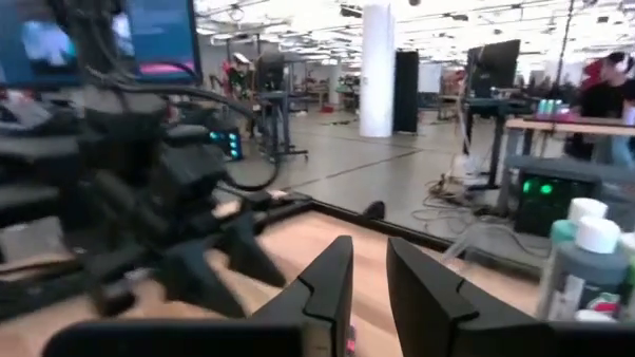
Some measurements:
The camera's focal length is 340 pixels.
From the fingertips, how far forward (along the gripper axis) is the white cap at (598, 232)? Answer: It's 5.6 in.
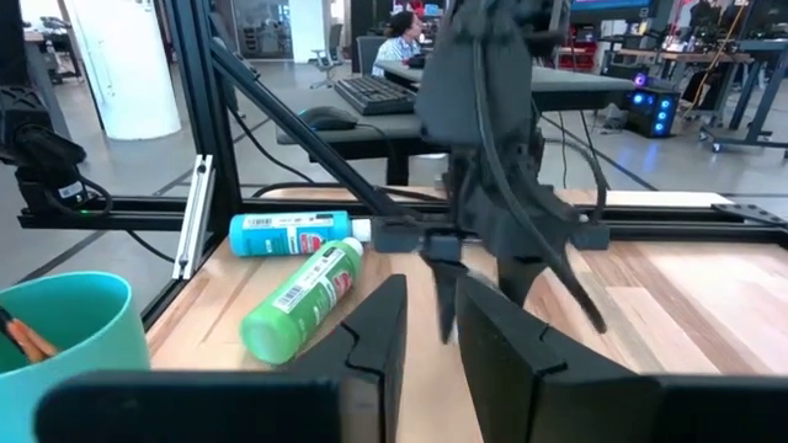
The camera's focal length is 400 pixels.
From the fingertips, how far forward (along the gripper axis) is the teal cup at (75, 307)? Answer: It's 3.6 in.
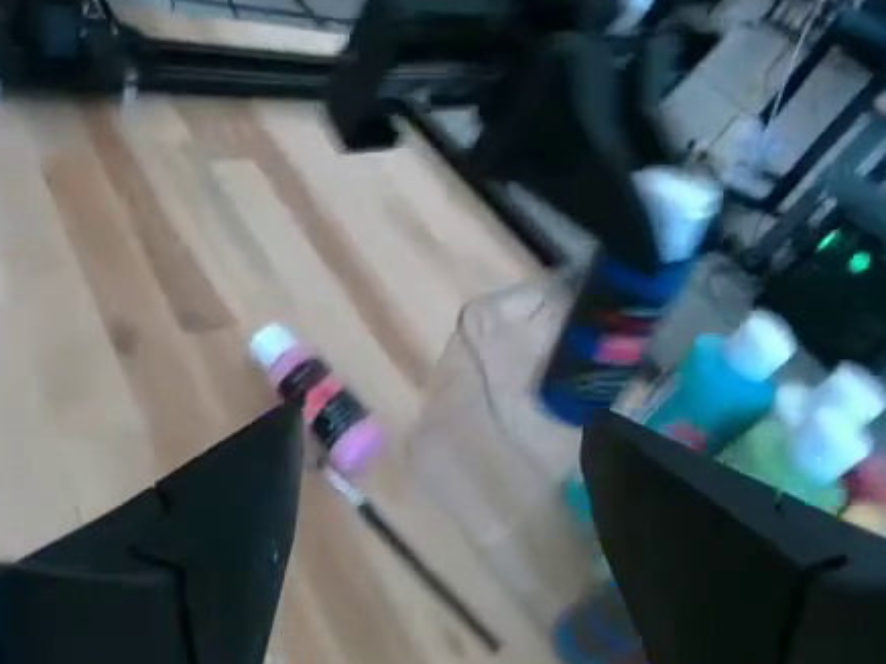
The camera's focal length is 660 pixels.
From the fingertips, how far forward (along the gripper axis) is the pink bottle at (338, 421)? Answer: It's 9.1 in.
